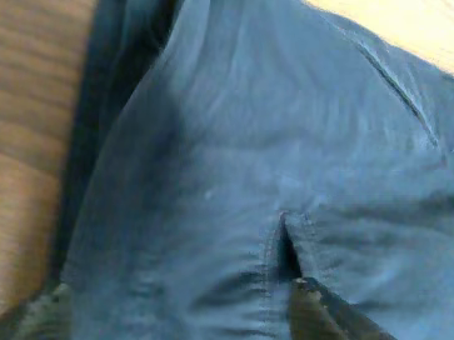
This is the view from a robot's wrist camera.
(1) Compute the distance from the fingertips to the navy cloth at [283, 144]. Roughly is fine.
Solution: Estimated at 154 mm.
